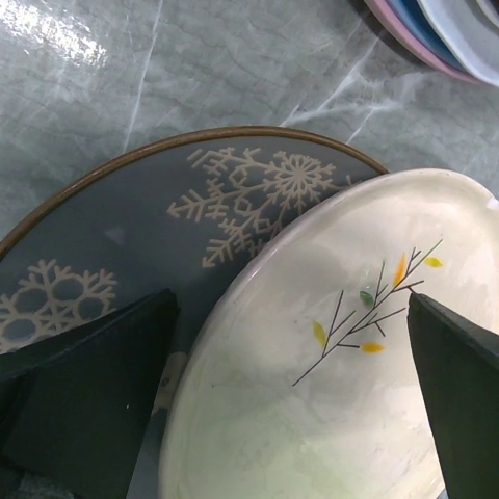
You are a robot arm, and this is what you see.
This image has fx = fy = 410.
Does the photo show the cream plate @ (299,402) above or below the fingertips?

below

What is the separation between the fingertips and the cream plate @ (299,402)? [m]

0.048

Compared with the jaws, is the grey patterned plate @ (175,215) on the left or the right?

left

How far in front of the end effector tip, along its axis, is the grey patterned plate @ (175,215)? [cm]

1.8

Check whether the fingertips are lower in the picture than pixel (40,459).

no

